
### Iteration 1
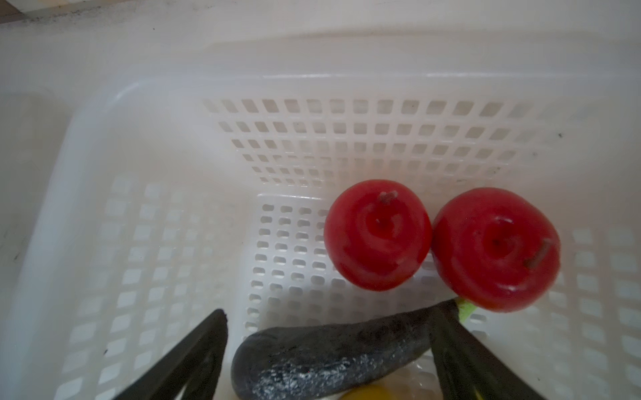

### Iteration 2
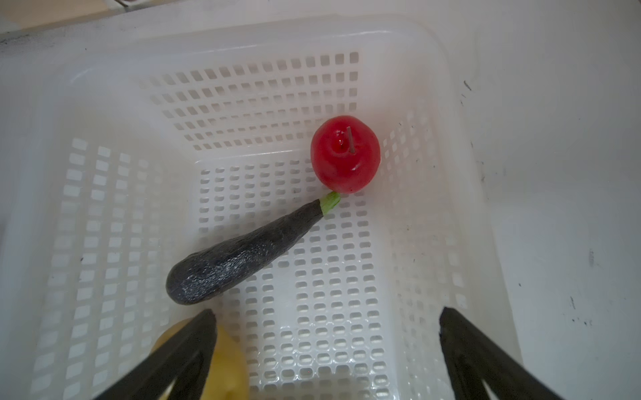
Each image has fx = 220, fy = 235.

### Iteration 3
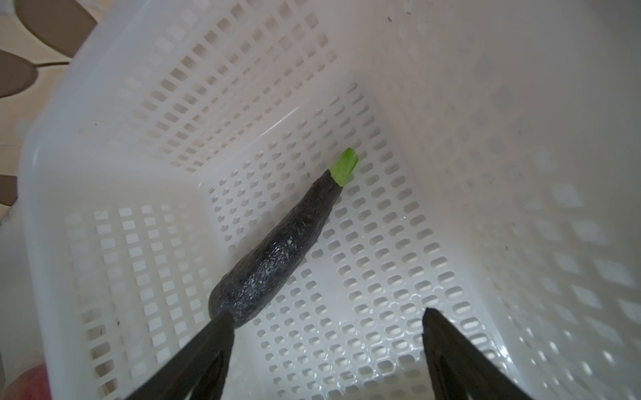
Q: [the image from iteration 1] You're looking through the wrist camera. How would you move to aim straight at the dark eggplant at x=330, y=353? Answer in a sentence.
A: Translate 0.2 cm to the right and 4.7 cm down.

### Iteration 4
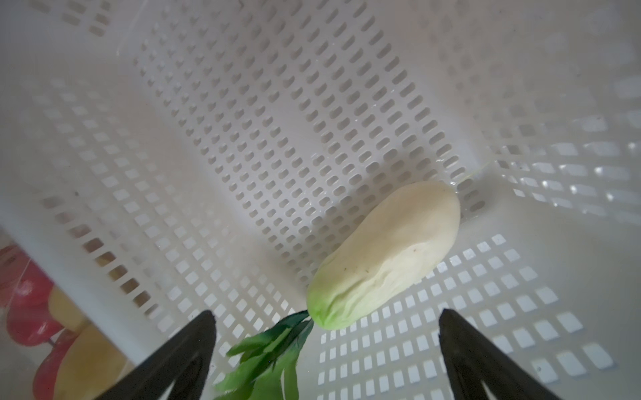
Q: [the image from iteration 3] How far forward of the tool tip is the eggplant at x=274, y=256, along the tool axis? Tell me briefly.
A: Close to 6.2 cm.
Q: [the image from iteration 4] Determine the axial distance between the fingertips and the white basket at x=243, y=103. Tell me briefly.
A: 13.1 cm from the fingertips.
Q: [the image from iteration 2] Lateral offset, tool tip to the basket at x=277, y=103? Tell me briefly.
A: Probably 4.1 cm to the left.
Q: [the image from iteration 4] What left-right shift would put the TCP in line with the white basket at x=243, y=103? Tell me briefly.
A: Around 6.6 cm to the left.
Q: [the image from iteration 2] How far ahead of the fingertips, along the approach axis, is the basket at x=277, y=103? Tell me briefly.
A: The basket at x=277, y=103: 14.0 cm.
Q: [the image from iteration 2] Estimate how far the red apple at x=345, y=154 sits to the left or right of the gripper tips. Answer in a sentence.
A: That's 1.5 cm to the right.
